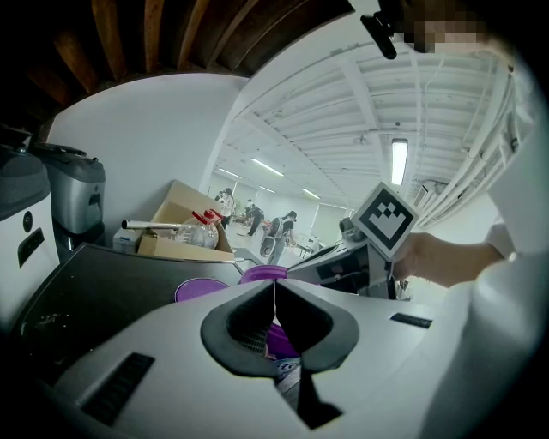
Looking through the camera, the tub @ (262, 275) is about 0.24 metres away.
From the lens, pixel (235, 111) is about 1.54 metres away.
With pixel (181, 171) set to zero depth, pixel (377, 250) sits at -0.93 metres.
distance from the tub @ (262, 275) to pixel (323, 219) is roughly 5.21 metres
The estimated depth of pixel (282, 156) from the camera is 3.21 metres.
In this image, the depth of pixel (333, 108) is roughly 1.28 metres.
